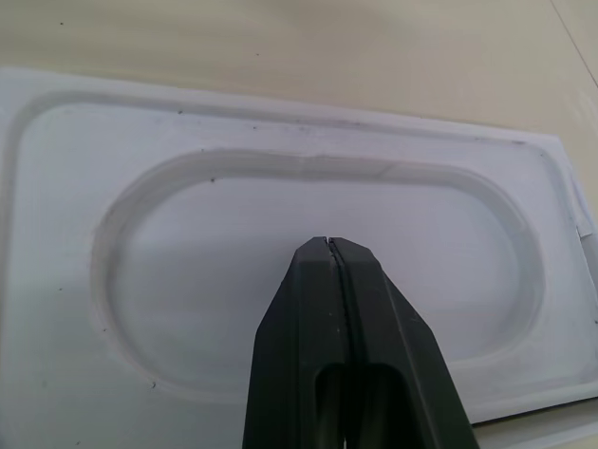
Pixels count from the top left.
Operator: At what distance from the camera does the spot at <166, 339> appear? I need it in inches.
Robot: 3.3
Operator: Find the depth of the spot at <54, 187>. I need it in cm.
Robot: 8.6
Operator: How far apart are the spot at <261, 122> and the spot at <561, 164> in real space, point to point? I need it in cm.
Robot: 11.9
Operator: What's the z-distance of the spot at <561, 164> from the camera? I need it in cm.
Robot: 14.5
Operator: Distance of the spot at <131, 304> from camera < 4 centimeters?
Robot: No.
